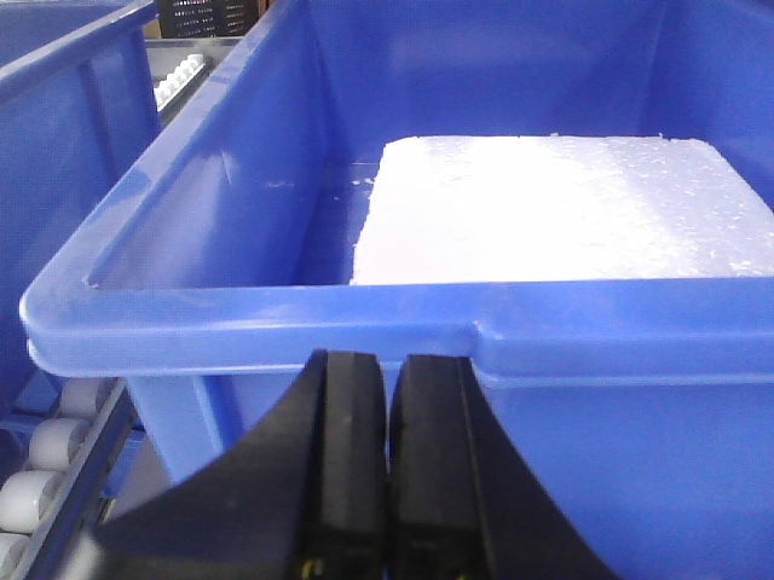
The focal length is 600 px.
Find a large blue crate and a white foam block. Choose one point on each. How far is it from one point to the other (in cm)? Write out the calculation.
Large blue crate: pixel (358, 71), depth ≈ 56.0 cm
White foam block: pixel (466, 208), depth ≈ 37.2 cm
Gap in the image plane ≈ 16.2 cm
Depth gap = 56.0 - 37.2 = 18.8 cm
Distance = √(gap in the image plane² + depth gap²) = √(16.2² + 18.8²) = 24.8 cm
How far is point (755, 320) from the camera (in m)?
0.133
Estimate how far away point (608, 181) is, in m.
0.397
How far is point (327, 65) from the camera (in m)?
0.558
